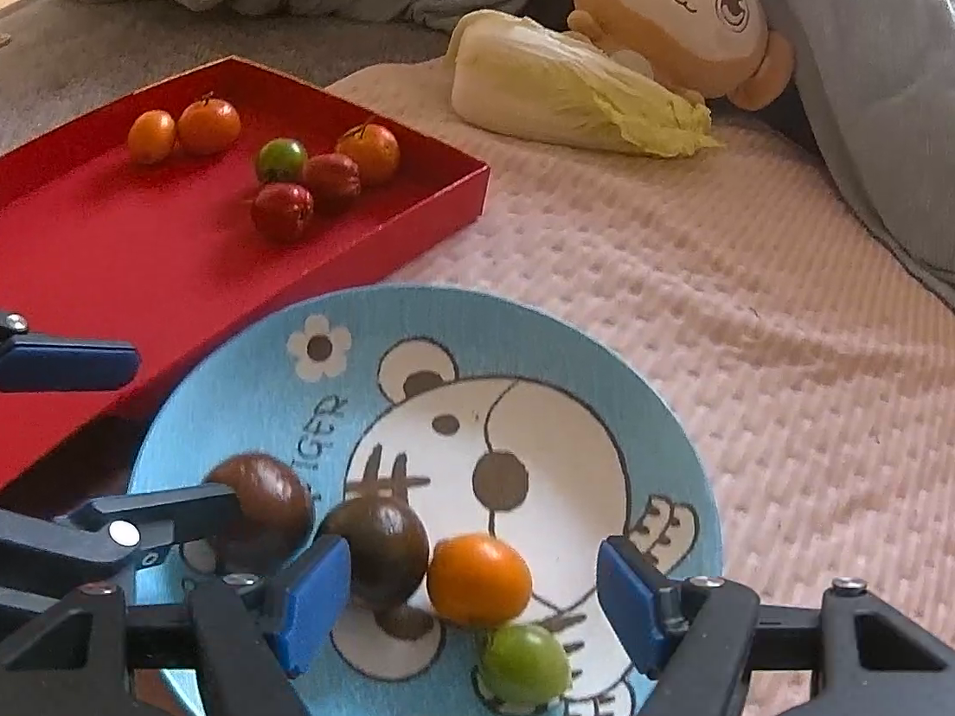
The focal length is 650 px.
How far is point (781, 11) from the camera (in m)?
0.430
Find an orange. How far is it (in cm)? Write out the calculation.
Pixel: (477, 576)
Opposite edges: (427, 574), (532, 586)
Apparent size = √((532 - 427)² + (586 - 574)²) = 106 px
Actual size ≈ 3.4 cm
Distance = focal length · actual size / apparent size = 650 · 3.4 / 106 = 20.8 cm
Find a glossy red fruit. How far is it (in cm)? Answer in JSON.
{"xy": [281, 209], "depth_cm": 30.6}
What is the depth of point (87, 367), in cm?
17.8
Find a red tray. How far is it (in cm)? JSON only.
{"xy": [79, 240], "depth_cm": 30.6}
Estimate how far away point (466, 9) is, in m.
0.547
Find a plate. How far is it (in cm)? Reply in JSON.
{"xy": [468, 405], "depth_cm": 26.8}
